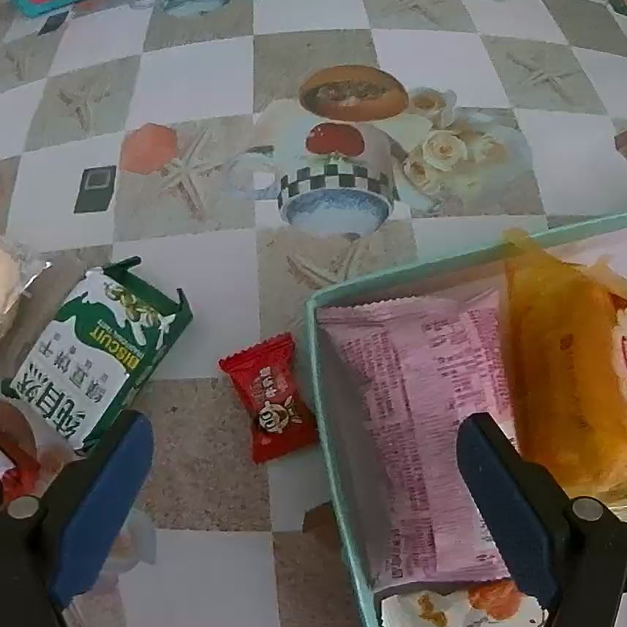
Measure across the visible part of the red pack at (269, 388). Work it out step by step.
Real size ≈ 4.1 cm
Edge pixels: (254, 345), (291, 451)
Size in pixels = √((291 − 254)² + (451 − 345)²) = 112 px
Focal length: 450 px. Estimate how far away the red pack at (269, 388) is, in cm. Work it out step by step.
Depth = focal length × real size / size in pixels = 450 × 4.1 / 112 = 16.5 cm
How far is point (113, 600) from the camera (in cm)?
14.5
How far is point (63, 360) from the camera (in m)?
0.15
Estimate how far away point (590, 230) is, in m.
0.16
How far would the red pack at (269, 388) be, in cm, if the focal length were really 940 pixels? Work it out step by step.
Depth = focal length × real size / size in pixels = 940 × 4.1 / 112 = 34.4 cm
